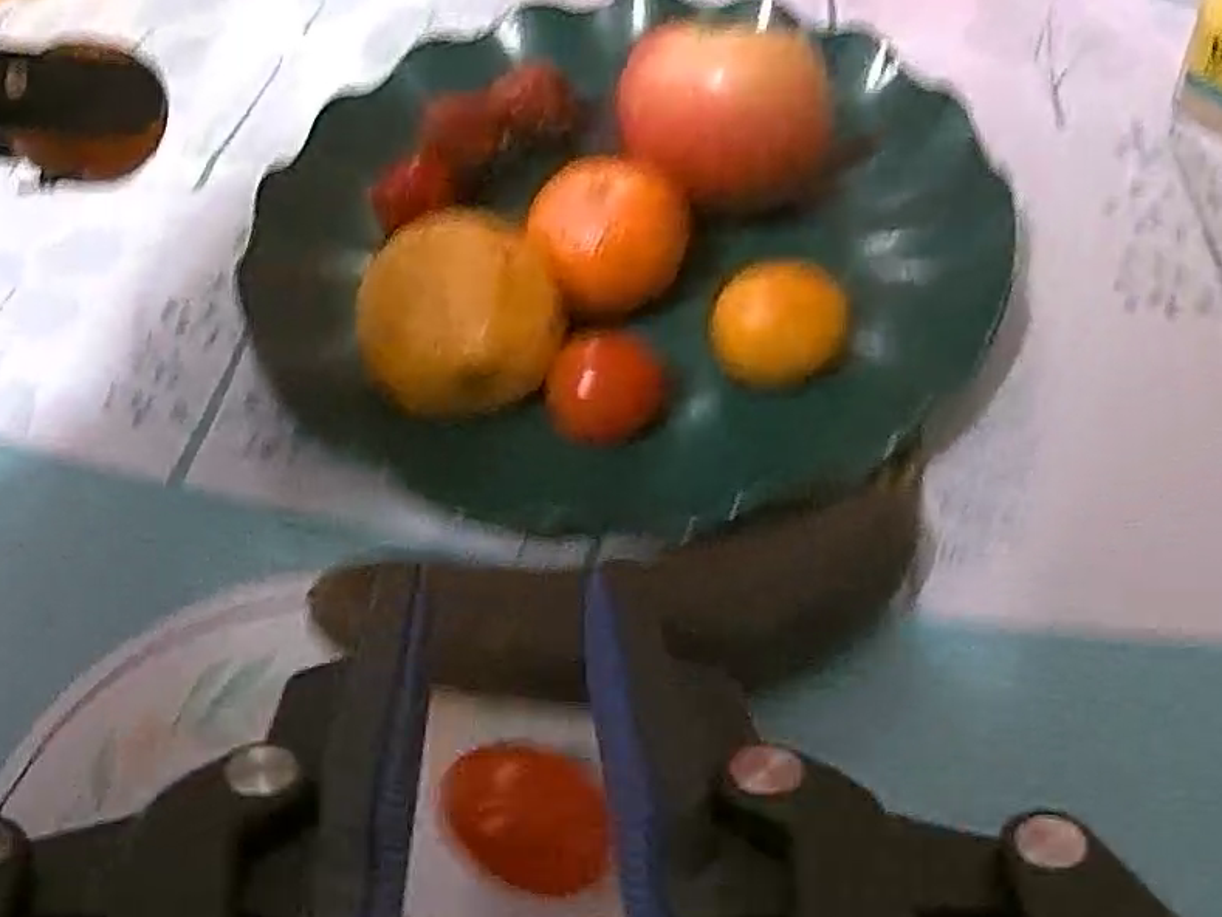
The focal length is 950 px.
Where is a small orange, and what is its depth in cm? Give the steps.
Location: (611, 222)
Edges: (575, 162), (653, 299)
Size in the image = √((653 − 575)² + (299 − 162)²) = 158 px
Physical size ≈ 4.4 cm
Distance = focal length × physical size / size in the image = 950 × 4.4 / 158 = 26.5 cm
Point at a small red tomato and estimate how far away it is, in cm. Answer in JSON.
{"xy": [524, 809], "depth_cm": 16.4}
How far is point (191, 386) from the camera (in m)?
0.30
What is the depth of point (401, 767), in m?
0.08
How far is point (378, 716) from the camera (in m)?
0.08
